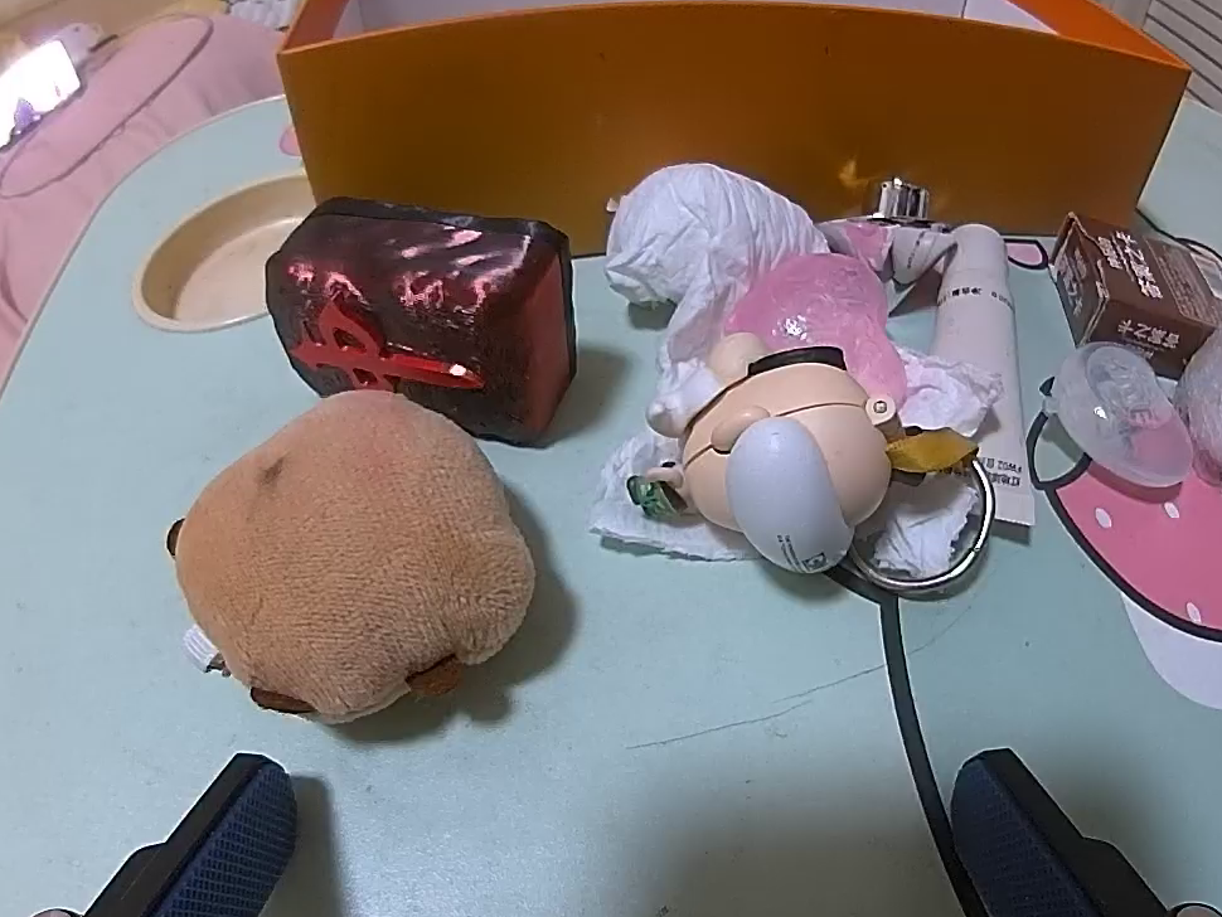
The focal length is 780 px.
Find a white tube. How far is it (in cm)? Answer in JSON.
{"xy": [985, 350], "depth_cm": 14.4}
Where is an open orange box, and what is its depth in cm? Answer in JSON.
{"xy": [727, 98], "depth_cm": 15.0}
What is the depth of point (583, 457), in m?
0.15
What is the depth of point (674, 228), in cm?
15.0
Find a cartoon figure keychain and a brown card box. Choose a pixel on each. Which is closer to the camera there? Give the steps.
Cartoon figure keychain: at (784, 451), depth ≈ 10.6 cm
Brown card box: at (1136, 294), depth ≈ 15.3 cm
Depths: 10.6 < 15.3
Closer: cartoon figure keychain
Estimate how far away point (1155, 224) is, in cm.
21.3
